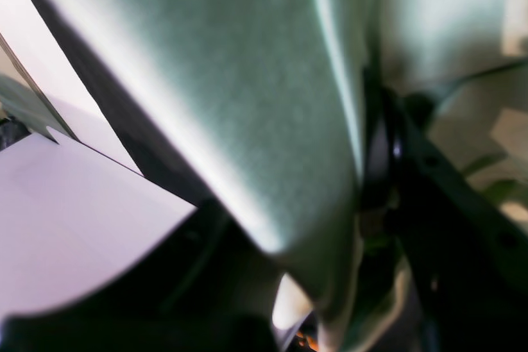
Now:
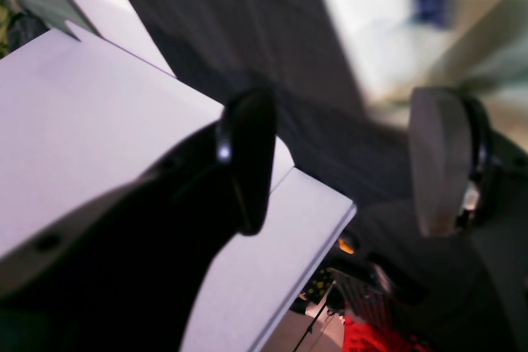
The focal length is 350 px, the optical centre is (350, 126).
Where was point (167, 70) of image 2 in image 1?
[137, 171]
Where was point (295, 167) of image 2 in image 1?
hidden
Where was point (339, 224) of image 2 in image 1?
[295, 320]
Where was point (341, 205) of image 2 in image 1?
[298, 299]
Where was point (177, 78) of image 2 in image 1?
[145, 178]
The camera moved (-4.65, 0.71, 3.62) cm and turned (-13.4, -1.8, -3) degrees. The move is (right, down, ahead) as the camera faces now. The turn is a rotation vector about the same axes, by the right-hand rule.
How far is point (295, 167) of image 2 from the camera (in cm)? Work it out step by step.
Match in image 1: hidden, so can't triangulate
Depth ≈ 47.8 cm
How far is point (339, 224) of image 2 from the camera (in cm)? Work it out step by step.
Match in image 1: (295, 320)
Lens distortion: small
Without the rotation = (295, 320) rotated by (13.4, 1.8, 3) degrees = (304, 221)
Shift in x = 304 − 339 = -35 px
Pixels from centre = 304 − 350 = -46 px
Depth = (focal length × move right − pixels from centre × move ahead) / shift = (350 × (-4.65) − (-46) × 3.62) / (-35) = (-1627.5 − (-166.52)) / (-35) = -1460.98 / (-35) = 41.7 cm
